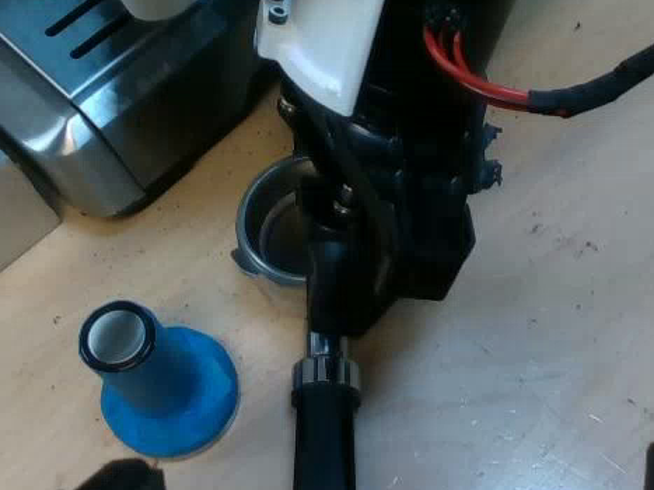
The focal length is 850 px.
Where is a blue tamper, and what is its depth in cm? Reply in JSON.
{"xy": [160, 391], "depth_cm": 28.8}
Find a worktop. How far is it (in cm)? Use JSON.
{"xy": [594, 391], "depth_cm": 32.6}
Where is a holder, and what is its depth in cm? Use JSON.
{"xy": [325, 448], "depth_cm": 29.5}
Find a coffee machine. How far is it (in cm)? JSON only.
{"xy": [104, 97], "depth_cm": 31.6}
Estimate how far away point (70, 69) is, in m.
0.318
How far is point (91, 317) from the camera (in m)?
0.270
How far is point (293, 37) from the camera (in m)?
0.237
